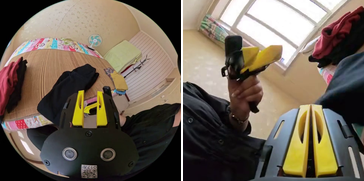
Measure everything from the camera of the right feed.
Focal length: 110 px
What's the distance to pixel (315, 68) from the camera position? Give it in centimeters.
142.9 cm.
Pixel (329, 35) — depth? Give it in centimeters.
38.6 cm.
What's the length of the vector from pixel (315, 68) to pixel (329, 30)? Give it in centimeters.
109.4 cm.
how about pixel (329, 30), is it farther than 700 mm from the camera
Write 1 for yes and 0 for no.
0
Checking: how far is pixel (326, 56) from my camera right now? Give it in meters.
0.475 m.
